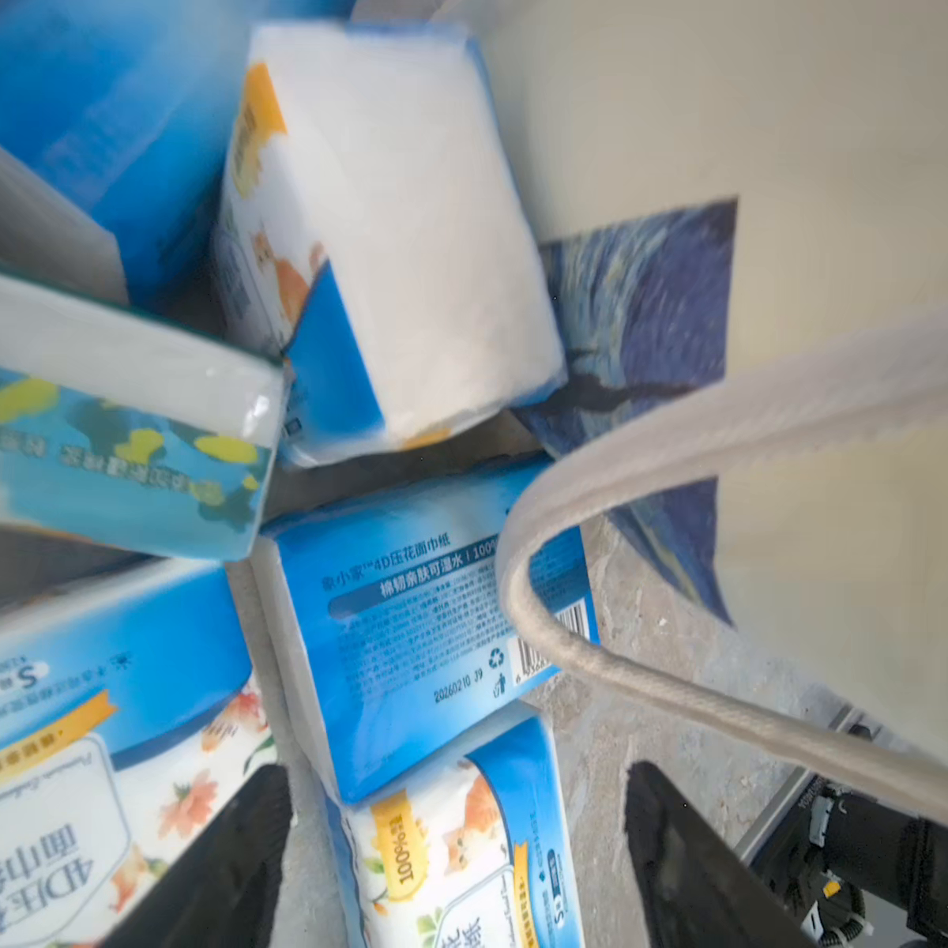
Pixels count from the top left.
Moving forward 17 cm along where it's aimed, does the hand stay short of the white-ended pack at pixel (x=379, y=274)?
nope
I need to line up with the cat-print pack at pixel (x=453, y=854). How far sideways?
0.3 cm to the left
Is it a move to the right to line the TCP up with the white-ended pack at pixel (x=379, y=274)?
nope
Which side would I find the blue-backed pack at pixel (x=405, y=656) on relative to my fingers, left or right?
left
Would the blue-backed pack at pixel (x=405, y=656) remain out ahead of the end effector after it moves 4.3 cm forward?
yep
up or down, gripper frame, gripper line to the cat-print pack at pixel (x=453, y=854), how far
11.8 cm down
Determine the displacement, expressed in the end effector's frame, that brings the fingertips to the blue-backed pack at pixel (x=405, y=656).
2.0 cm to the left; 5.1 cm down; 8.2 cm forward
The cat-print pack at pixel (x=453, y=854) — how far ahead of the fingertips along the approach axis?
5.6 cm
